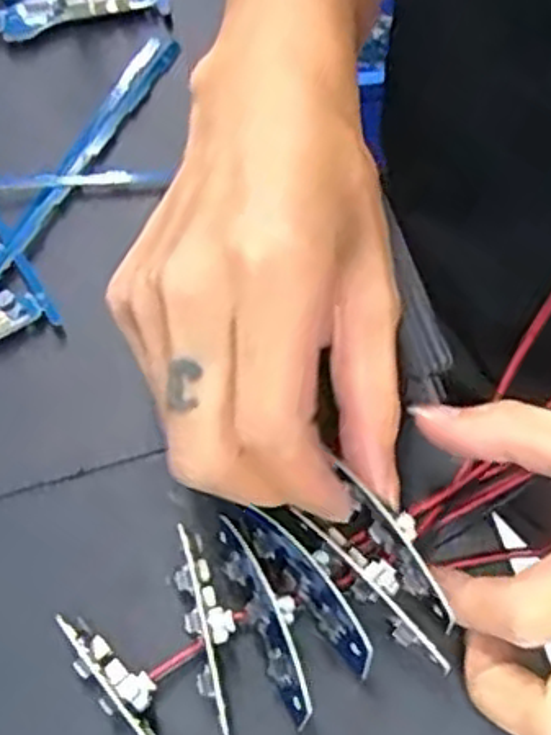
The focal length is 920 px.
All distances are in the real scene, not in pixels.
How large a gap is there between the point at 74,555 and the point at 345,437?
0.324ft

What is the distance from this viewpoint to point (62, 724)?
0.274 m

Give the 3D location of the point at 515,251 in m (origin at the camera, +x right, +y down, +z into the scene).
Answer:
(0.100, -0.048, 0.377)

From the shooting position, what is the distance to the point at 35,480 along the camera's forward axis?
0.307m

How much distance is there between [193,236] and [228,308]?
0.026 metres

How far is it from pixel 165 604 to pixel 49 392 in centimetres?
8.8

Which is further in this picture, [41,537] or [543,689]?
[41,537]

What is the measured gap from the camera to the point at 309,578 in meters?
0.270

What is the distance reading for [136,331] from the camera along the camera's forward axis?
0.853 feet

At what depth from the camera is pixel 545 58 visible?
0.340m

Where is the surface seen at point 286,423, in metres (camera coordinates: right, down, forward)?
(0.003, 0.014, 0.227)

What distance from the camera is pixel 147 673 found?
269 millimetres

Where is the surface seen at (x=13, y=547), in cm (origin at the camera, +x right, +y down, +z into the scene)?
(-8.3, 5.7, 29.7)

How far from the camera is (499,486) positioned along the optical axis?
0.950ft

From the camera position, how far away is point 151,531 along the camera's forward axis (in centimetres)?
29.6

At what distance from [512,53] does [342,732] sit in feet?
0.817

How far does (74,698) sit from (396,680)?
96 mm

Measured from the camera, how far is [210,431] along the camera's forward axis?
9.33 inches
